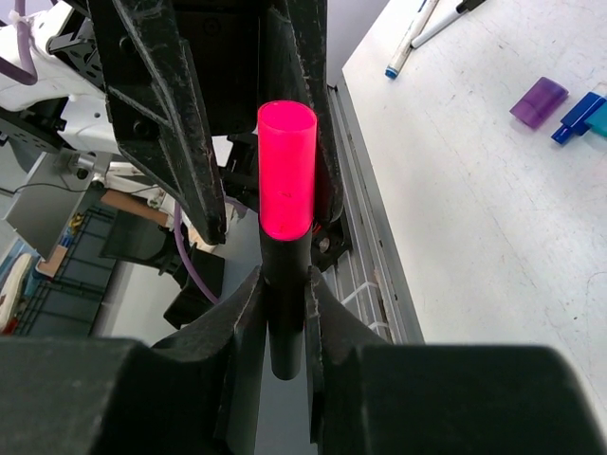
Give me the depth of the surface at (376, 71). No need to be exact.
531 millimetres
Give me the depth of the surface at (585, 166). No need to be exact.
231 millimetres
Give me the depth of the surface at (468, 277). No need to be exact.
279 millimetres
Give me the depth of the surface at (584, 128). No need to be exact.
236 millimetres
Give me the depth of the surface at (30, 182). No need to be exact.
830 millimetres
Give me the depth of the surface at (467, 206). No need to be exact.
303 millimetres
